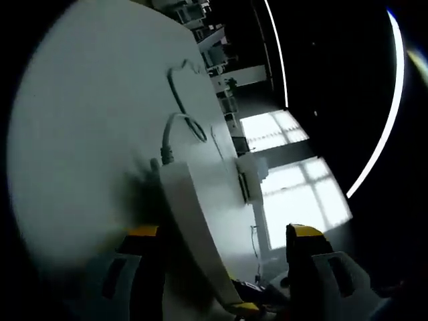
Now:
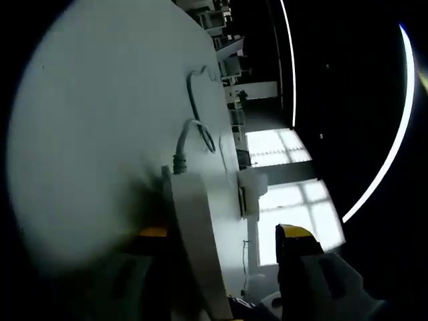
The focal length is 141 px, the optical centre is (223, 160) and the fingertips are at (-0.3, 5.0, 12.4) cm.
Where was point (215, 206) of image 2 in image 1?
[213, 196]
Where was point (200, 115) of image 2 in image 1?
[186, 108]
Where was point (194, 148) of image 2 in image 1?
[184, 140]
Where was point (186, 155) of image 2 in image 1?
[172, 146]
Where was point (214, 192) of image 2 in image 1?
[211, 182]
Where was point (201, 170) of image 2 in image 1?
[193, 161]
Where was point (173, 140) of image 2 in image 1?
[159, 133]
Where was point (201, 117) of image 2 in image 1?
[187, 109]
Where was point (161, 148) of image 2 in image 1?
[149, 142]
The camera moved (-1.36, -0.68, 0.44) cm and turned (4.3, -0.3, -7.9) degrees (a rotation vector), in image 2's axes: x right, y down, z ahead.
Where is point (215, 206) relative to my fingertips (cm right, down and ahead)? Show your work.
In image 1: (213, 196)
Lens distortion: small
Without the rotation = (213, 196) rotated by (-4.3, 0.3, 7.9) degrees = (208, 206)
Shift in x = 208 − 215 = -7 px, too small to triangulate
Depth ≈ 32.3 cm
Right of the camera ≈ -2.0 cm
Down from the camera ≈ 11.0 cm
Offset = (right, down, depth) − fingertips = (-2.0, 11.0, 32.3) − (-0.3, 5.0, 12.4) = (-1.7, 6.0, 19.9) cm
Between the fingers? no
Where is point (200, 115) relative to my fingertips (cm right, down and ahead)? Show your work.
In image 1: (186, 108)
Lens distortion: small
Without the rotation = (186, 108) rotated by (-4.3, 0.3, 7.9) degrees = (194, 115)
Shift in x = 194 − 200 = -6 px, too small to triangulate
Depth ≈ 29.8 cm
Right of the camera ≈ -4.9 cm
Down from the camera ≈ -10.1 cm
Offset = (right, down, depth) − fingertips = (-4.9, -10.1, 29.8) − (-0.3, 5.0, 12.4) = (-4.6, -15.1, 17.4) cm
Between the fingers? no
